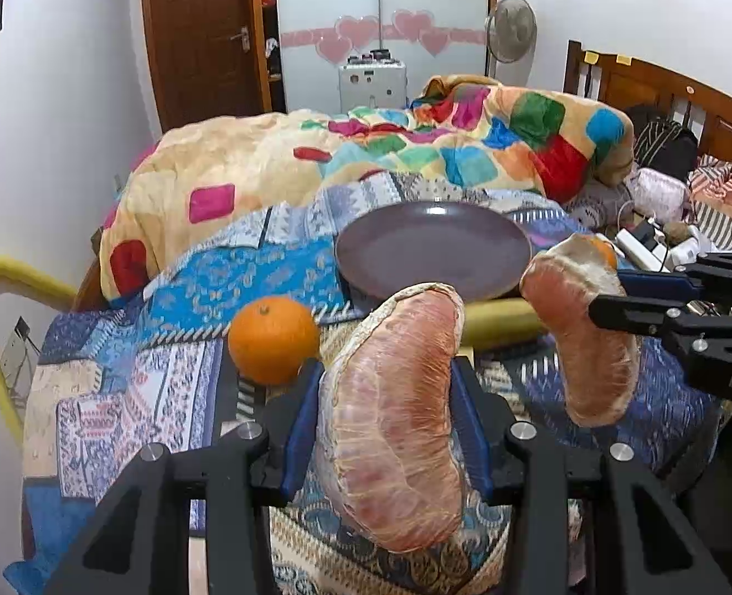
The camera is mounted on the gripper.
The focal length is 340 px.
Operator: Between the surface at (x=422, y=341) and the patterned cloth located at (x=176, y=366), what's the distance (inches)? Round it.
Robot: About 9 in, straight-line.
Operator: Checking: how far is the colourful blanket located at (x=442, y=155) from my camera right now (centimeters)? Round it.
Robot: It's about 63 cm away.
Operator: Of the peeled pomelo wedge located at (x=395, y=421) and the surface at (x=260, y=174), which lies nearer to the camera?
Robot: The peeled pomelo wedge located at (x=395, y=421), by the look of it.
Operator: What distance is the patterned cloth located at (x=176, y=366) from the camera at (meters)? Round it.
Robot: Its depth is about 0.26 m.
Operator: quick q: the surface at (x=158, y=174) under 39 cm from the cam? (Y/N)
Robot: N
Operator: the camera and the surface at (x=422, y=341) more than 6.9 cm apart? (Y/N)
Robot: Y
